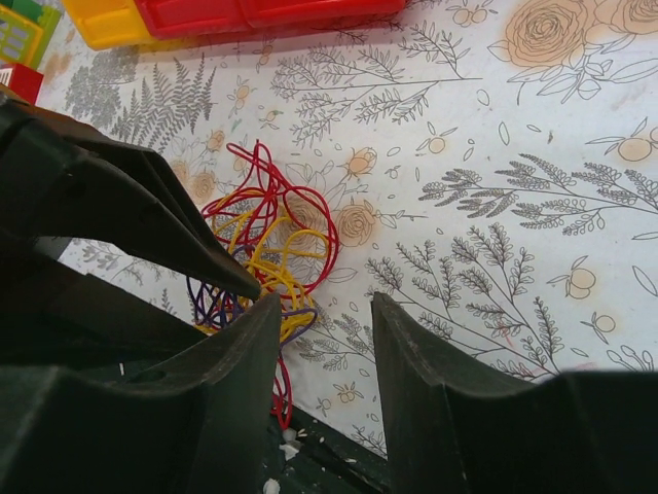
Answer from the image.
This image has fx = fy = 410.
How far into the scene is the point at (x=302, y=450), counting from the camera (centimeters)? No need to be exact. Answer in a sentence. It's about 24 centimeters away.
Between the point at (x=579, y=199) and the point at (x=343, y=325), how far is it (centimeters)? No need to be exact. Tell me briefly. Approximately 13 centimeters.
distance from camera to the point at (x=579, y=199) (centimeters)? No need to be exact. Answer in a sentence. The camera is 18 centimeters from the point at (x=579, y=199).
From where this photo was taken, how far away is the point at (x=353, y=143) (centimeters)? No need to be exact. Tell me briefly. About 25 centimeters.
